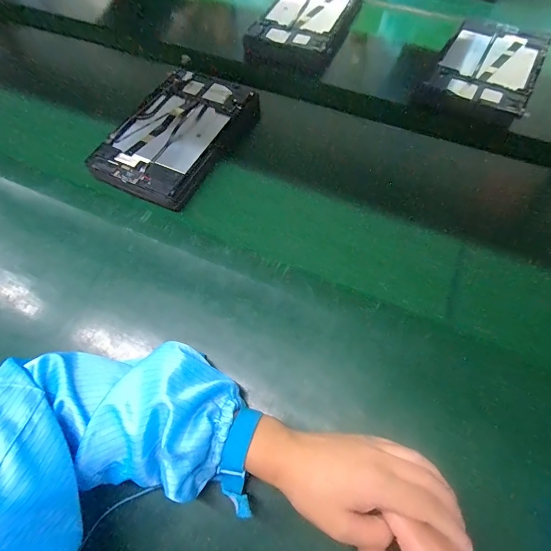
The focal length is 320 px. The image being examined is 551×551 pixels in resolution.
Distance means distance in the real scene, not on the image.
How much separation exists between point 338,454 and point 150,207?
14.25 inches

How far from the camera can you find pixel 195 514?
0.292 metres

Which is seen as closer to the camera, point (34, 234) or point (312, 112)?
point (34, 234)

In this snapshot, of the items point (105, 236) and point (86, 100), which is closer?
point (105, 236)

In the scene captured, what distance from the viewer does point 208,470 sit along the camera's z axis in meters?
0.265

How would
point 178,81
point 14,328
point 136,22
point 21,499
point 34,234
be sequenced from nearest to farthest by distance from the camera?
point 21,499
point 14,328
point 34,234
point 178,81
point 136,22

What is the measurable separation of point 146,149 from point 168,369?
1.109 ft

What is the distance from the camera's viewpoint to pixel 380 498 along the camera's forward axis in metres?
0.234

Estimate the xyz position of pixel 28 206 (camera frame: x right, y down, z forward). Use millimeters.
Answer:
(-345, -96, 452)

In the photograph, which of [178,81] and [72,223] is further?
[178,81]

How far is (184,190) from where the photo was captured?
43.7cm

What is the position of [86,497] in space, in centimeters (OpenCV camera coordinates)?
(-16.2, 19.1, 27.8)

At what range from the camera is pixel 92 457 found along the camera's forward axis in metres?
0.251

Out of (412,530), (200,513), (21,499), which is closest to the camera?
(21,499)

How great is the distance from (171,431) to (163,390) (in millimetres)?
30

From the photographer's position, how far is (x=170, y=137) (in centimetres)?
46.7

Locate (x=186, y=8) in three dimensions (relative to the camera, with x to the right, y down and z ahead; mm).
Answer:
(-269, -803, 971)

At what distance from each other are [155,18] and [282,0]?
0.482 metres

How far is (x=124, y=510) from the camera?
28.4 cm

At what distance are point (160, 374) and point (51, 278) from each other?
24.3 centimetres

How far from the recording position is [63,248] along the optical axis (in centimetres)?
41.5

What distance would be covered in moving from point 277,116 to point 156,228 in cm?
27.3

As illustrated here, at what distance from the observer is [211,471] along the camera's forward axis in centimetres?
26.6
